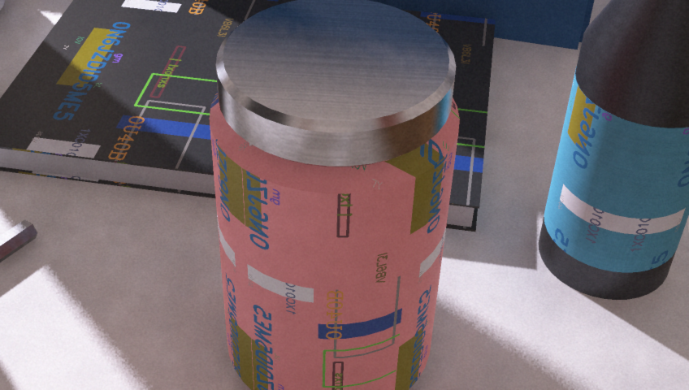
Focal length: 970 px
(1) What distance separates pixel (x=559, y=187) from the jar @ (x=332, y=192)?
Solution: About 13.5 cm apart.
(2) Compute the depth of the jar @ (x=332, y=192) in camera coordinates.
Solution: Depth: 25.6 cm.
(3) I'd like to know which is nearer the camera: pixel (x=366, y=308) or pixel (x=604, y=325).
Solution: It's pixel (x=366, y=308).
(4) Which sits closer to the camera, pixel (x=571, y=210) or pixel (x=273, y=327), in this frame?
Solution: Closer: pixel (x=273, y=327)
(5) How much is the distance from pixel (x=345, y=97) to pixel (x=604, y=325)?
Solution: My estimate is 16.2 cm.
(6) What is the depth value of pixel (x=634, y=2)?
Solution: It's 31.0 cm away.
